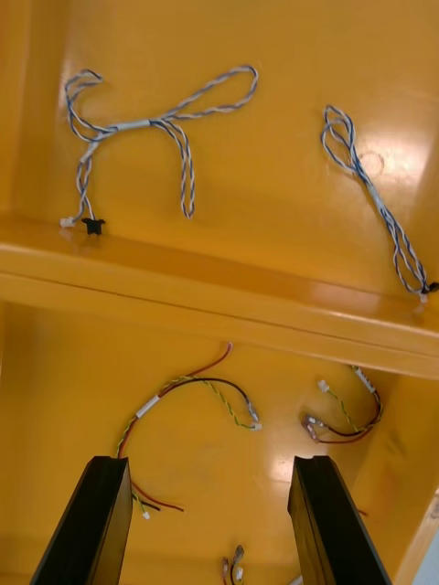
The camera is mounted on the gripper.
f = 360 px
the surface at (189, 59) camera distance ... 0.218m
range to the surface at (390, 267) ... 0.262m
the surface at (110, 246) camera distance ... 0.220m
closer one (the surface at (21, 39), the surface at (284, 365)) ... the surface at (21, 39)
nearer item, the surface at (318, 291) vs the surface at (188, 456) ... the surface at (318, 291)
